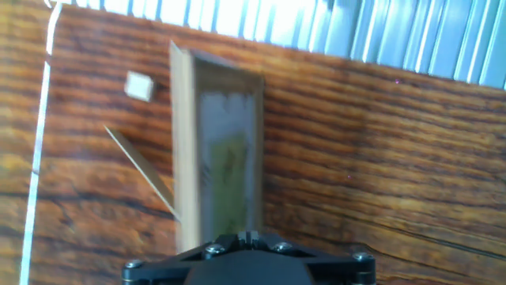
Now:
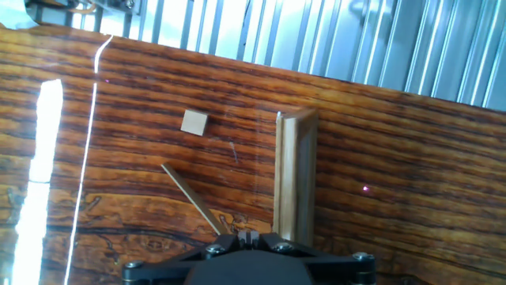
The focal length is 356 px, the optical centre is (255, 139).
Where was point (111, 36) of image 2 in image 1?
[58, 2]
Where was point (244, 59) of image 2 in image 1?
[191, 26]
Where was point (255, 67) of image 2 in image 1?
[202, 34]
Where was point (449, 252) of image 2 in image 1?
[398, 221]
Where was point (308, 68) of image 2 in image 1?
[253, 33]
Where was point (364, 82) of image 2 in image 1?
[309, 48]
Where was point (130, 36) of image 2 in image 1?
[79, 4]
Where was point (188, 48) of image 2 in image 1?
[135, 15]
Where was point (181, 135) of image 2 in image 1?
[129, 101]
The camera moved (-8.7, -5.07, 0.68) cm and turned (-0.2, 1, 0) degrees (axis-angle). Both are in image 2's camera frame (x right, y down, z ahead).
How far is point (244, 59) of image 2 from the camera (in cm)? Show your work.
Same point in image 1: (191, 26)
Lens distortion: small
Without the rotation = (191, 26) rotated by (0.2, -1, 0) degrees = (184, 24)
Shift in x = 184 - 244 = -60 px
Pixels from centre = 184 - 255 = -71 px
Depth = (focal length * move right - pixels from centre * move ahead) / shift = (356 * (-8.7) - (-71) * 0.68) / (-60) = (-3097.2 - (-48.28)) / (-60) = -3048.92 / (-60) = 50.8 cm
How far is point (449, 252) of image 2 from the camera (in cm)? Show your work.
Same point in image 1: (398, 221)
Lens distortion: small
Without the rotation = (398, 221) rotated by (0.2, -1, 0) degrees = (391, 219)
Shift in x = 391 - 449 = -58 px
Pixels from centre = 391 - 255 = 136 px
Depth = (focal length * move right - pixels from centre * move ahead) / shift = (356 * (-8.7) - 136 * 0.68) / (-58) = (-3097.2 - 92.48) / (-58) = -3189.68 / (-58) = 55.0 cm
